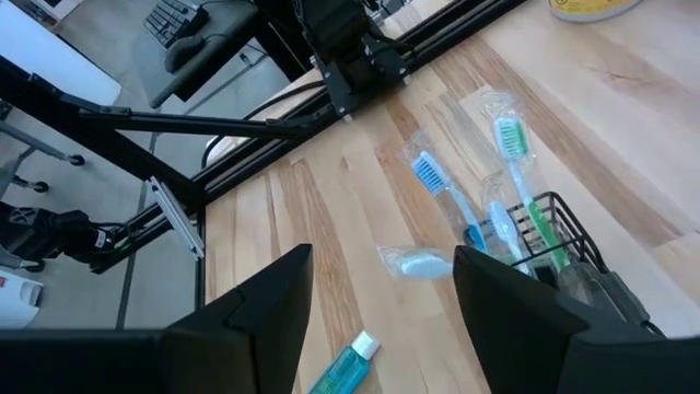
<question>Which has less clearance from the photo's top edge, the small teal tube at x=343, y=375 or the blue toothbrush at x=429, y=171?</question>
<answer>the blue toothbrush</answer>
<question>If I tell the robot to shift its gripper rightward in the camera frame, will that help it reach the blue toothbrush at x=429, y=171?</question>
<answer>yes</answer>
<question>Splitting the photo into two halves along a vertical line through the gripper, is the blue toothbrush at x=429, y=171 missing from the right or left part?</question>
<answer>left</answer>
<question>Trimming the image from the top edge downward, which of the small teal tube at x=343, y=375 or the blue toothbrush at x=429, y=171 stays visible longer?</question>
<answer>the small teal tube</answer>
